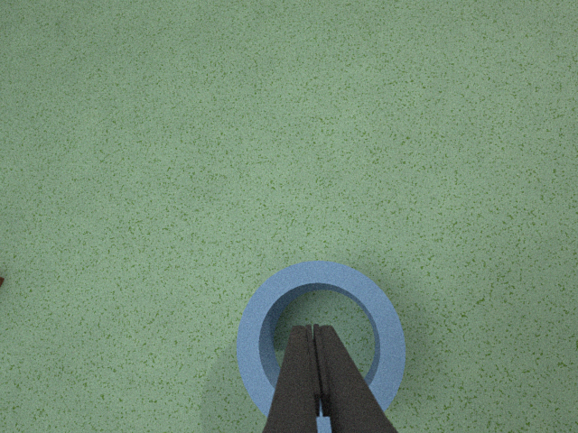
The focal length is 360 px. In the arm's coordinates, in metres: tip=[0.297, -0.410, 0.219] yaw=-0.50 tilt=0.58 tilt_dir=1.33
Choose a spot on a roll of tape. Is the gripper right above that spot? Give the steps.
Roll of tape: pixel (295, 285)
Going straight down, the gripper lands at: (330, 330)
Offset right in the image ≈ -0.019 m
Offset up in the image ≈ 0.029 m
Image right, in the arm's axes = (cos(yaw), sin(yaw)) = (cos(-0.50), sin(-0.50)) = (0.878, -0.479)
Image up, in the arm's axes = (-sin(yaw), cos(yaw)) = (0.479, 0.878)
Move = offset right × image right + offset up × image up = -0.019 × (0.878, -0.479) + 0.029 × (0.479, 0.878) = (-0.003, 0.035) m
Goal = tip + move = (0.297, -0.410) + (-0.003, 0.035) = (0.294, -0.375) m
Distance to move = √((-0.003)² + 0.035²) = 0.035 m
Lined up (within 0.02 m)? 0.035 ≥ 0.02, so no
